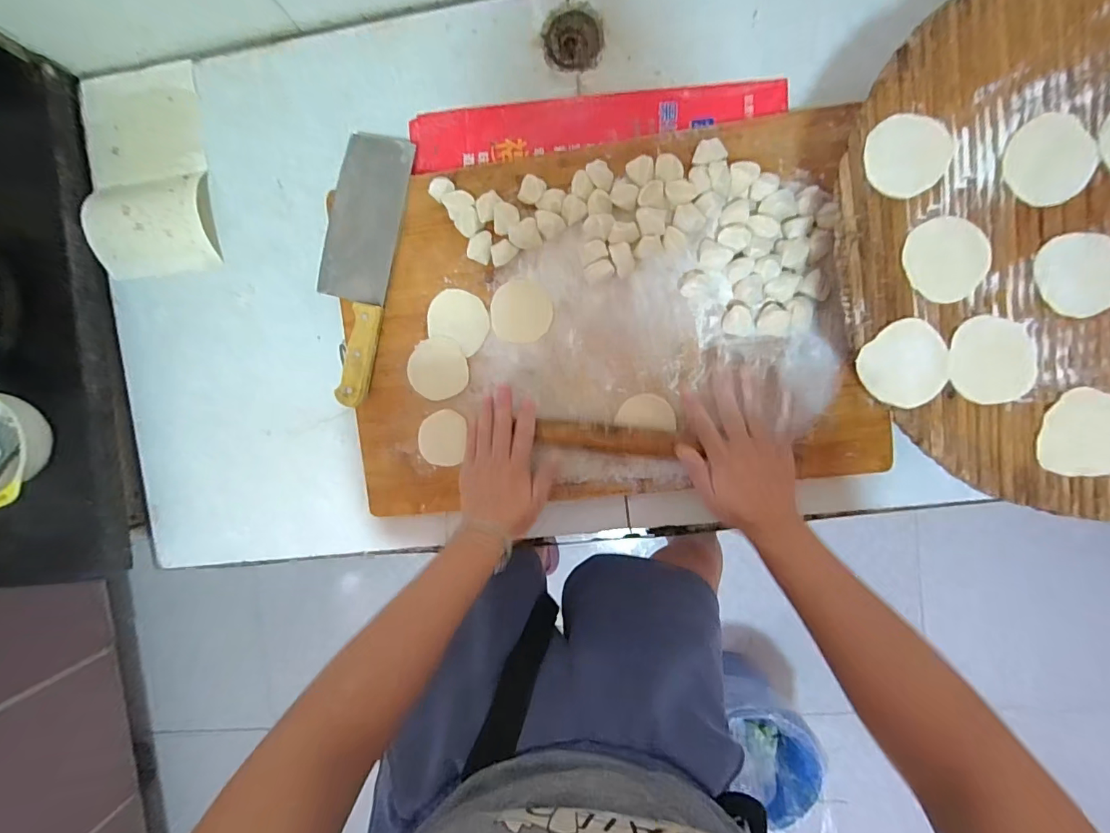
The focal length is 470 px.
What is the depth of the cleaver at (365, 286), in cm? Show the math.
Edge pixels: (392, 136), (339, 401)
Physical size: about 29.2 cm
Size in pixels = sqrt((392 - 339)^2 + (401 - 136)^2) = 270 px
Depth = focal length * physical size / size in pixels = 470 * 29.2 / 270 = 50.8 cm
